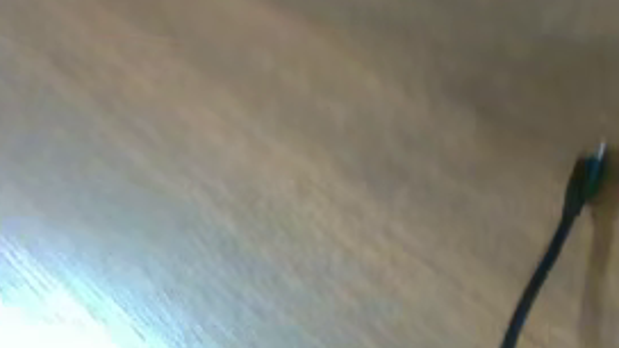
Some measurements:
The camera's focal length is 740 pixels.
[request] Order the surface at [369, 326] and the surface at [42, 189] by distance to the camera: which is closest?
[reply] the surface at [369, 326]
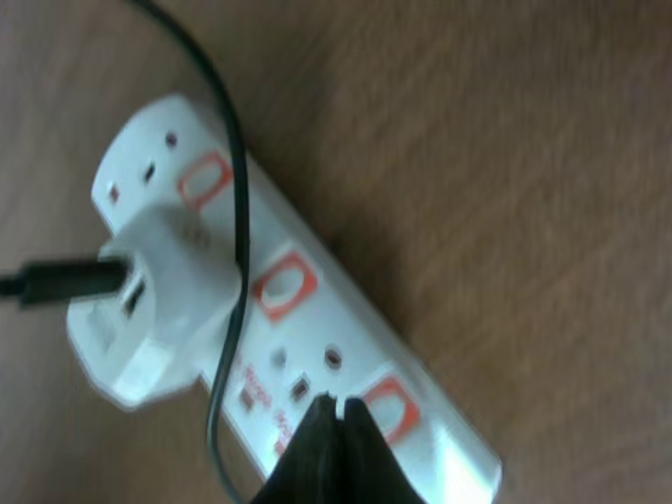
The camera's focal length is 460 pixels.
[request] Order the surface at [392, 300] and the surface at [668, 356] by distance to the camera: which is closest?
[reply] the surface at [668, 356]
